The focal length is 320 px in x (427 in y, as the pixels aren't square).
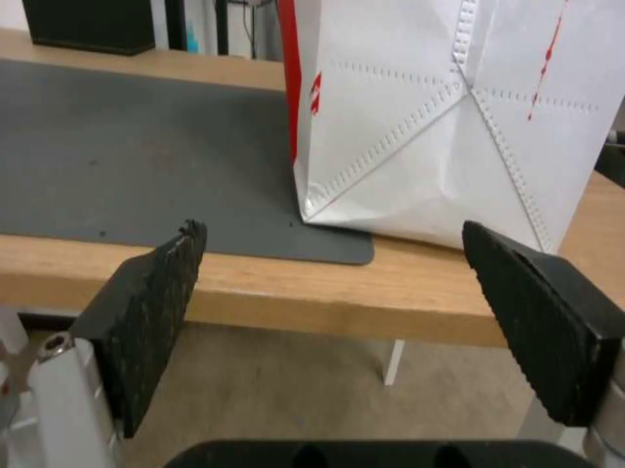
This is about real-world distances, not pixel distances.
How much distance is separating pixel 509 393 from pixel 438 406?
0.337 metres

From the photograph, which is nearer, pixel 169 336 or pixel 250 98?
pixel 169 336

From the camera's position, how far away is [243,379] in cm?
122.4

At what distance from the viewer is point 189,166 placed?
349 mm

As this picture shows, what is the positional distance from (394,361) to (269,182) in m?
1.076

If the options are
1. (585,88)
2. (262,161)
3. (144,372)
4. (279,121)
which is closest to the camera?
(144,372)

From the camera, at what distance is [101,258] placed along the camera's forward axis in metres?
0.245

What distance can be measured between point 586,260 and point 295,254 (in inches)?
11.11

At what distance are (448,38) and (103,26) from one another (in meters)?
0.710

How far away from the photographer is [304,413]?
1.159 m

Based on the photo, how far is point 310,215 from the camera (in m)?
0.275

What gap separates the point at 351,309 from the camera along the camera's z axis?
0.798ft

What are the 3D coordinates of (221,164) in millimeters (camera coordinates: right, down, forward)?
(-105, -59, 361)

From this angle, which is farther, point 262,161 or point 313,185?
point 262,161

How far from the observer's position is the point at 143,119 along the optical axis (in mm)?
426

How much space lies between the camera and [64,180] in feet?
1.006

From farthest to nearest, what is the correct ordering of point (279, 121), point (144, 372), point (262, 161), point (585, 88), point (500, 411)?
1. point (500, 411)
2. point (279, 121)
3. point (262, 161)
4. point (585, 88)
5. point (144, 372)

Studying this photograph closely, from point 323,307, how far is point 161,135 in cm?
28.6

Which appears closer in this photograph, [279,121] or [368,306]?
[368,306]

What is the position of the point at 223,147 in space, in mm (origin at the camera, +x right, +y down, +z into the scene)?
(-111, -79, 390)

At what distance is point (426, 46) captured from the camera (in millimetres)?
214

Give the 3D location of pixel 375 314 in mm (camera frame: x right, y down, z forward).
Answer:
(48, 48, 244)

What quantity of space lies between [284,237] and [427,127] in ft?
0.443
